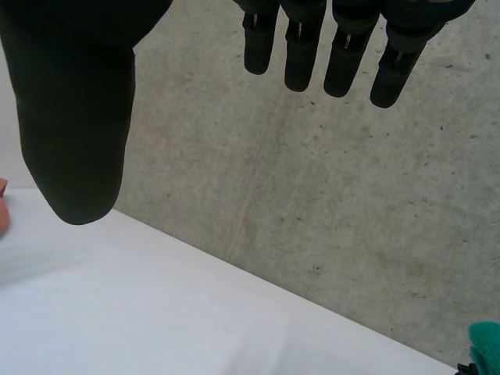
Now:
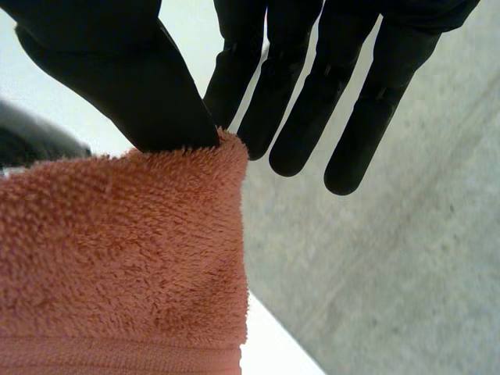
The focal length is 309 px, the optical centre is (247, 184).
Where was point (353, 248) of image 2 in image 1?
[248, 166]
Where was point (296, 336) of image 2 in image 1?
[226, 258]
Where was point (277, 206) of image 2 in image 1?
[172, 153]
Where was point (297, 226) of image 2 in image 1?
[195, 164]
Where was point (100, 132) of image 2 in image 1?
out of view
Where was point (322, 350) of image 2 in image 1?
[249, 260]
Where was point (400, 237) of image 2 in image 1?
[281, 142]
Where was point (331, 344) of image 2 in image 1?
[255, 252]
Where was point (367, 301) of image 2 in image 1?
[272, 205]
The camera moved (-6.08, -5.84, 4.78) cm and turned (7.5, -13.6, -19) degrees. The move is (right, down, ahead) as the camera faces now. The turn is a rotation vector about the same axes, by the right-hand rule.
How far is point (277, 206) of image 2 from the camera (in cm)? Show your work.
Match in image 1: (172, 153)
Lens distortion: small
With the camera's turn undone = (172, 153) rotated by (-7.5, 13.6, 19) degrees = (253, 183)
Shift in x = 253 - 277 = -24 px
Pixels from centre = 253 - 247 = 6 px
Depth = (focal length * move right - pixels from centre * move ahead) / shift = (309 * (-6.08) - 6 * 4.78) / (-24) = (-1878.72 - 28.68) / (-24) = -1907.4 / (-24) = 79.5 cm
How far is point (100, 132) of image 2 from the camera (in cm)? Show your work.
Match in image 1: out of view, so can't triangulate
Depth ~ 71.9 cm
